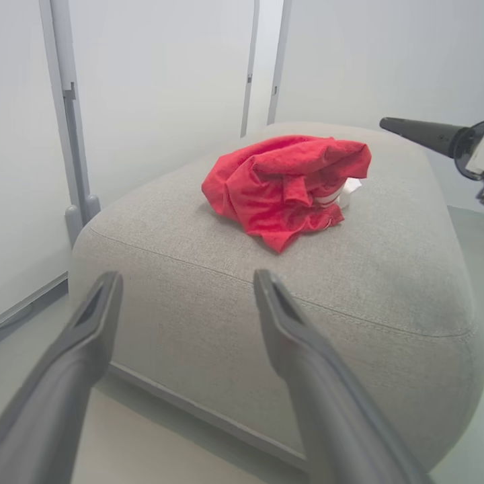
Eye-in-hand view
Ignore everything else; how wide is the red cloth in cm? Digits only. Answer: 18.6
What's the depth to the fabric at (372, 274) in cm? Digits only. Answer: 36.8
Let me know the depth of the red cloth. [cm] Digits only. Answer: 40.3
